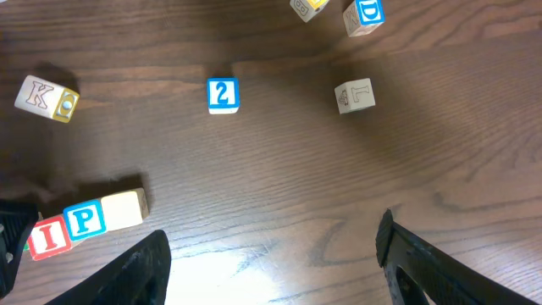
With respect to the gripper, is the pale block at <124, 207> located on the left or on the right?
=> Left
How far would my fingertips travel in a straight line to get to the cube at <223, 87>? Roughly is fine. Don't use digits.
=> Twenty centimetres
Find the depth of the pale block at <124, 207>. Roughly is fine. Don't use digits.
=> Twenty-four centimetres
